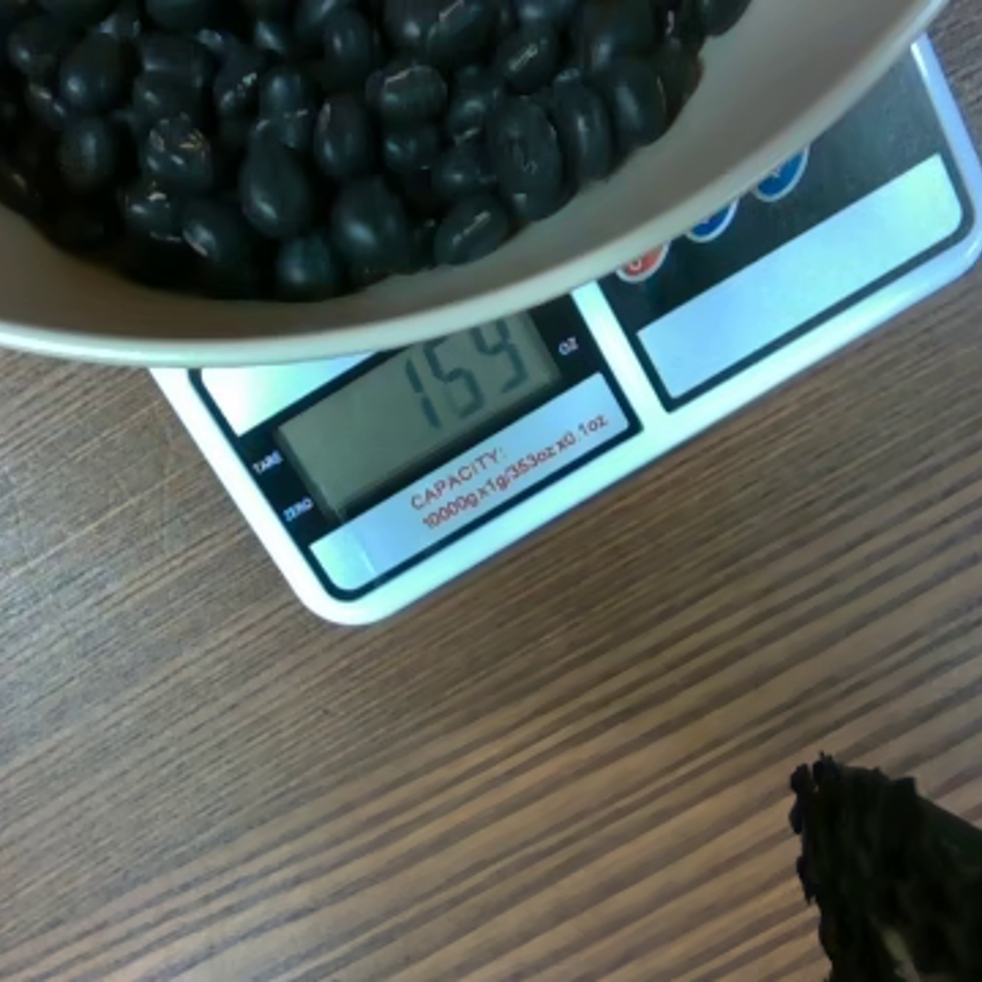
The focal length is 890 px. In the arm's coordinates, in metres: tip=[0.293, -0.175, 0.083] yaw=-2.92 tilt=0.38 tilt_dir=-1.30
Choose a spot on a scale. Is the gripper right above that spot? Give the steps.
Scale: at (778, 287)
Spot straight below the gripper: (416, 617)
Gap right in the image ≈ 0.067 m
Gap up in the image ≈ 0.067 m
Image right, in the arm's axes = (cos(yaw), sin(yaw)) = (cos(-2.92), sin(-2.92)) = (-0.976, -0.220)
Image up, in the arm's axes = (-sin(yaw), cos(yaw)) = (0.220, -0.976)
Move = gap right · image right + gap up · image up = 0.067 · (-0.976, -0.220) + 0.067 · (0.220, -0.976) = (-0.051, -0.080) m
Goal = tip + move = (0.293, -0.175) + (-0.051, -0.080) = (0.242, -0.255) m
Length of the move = √((-0.051)² + (-0.080)²) = 0.095 m
Lined up (within 0.02 m)? 0.095 ≥ 0.02, so no
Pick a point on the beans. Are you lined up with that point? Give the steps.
Beans: at (301, 137)
Spot straight below the gripper: (416, 617)
Gap right in the image ≈ -0.019 m
Gap up in the image ≈ 0.086 m
Image right, in the arm's axes = (cos(yaw), sin(yaw)) = (cos(-2.92), sin(-2.92)) = (-0.976, -0.220)
Image up, in the arm's axes = (-sin(yaw), cos(yaw)) = (0.220, -0.976)
Move = gap right · image right + gap up · image up = -0.019 · (-0.976, -0.220) + 0.086 · (0.220, -0.976) = (0.037, -0.080) m
Goal = tip + move = (0.293, -0.175) + (0.037, -0.080) = (0.330, -0.255) m
Length of the move = √(0.037² + (-0.080)²) = 0.088 m
Lined up (within 0.02 m)? 0.088 ≥ 0.02, so no
